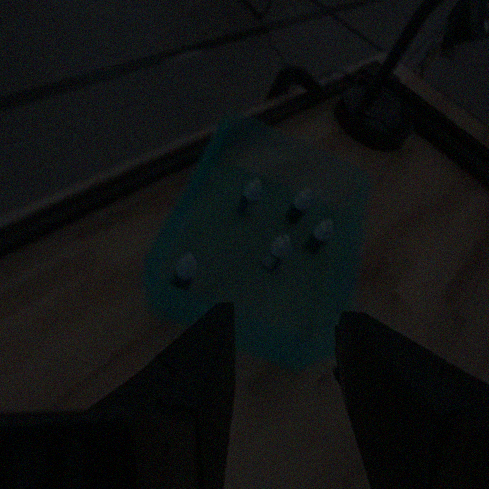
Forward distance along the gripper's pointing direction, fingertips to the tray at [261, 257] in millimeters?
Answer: about 358 mm
